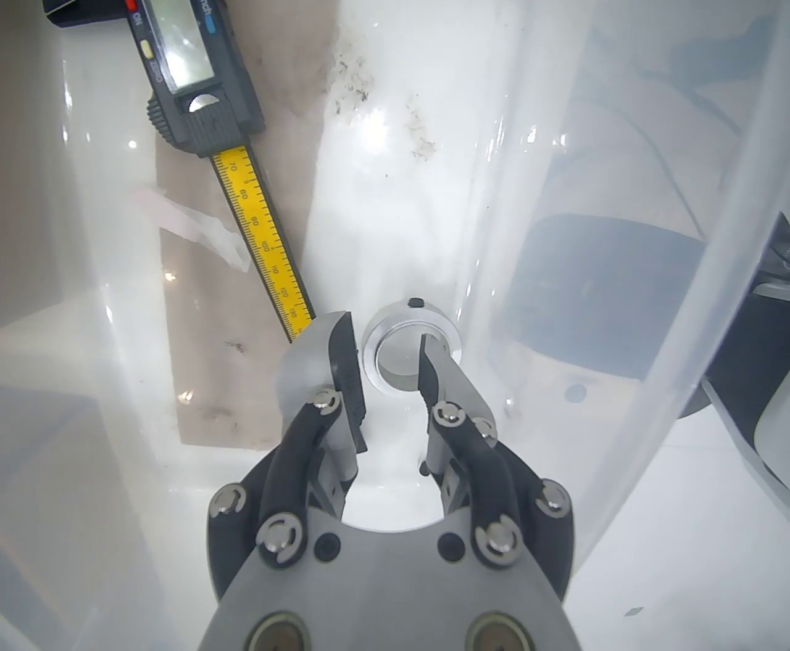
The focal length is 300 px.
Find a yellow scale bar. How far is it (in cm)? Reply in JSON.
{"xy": [234, 168], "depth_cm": 10.5}
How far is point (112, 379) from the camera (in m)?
0.144
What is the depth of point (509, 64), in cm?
10.9
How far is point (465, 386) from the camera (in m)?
0.107
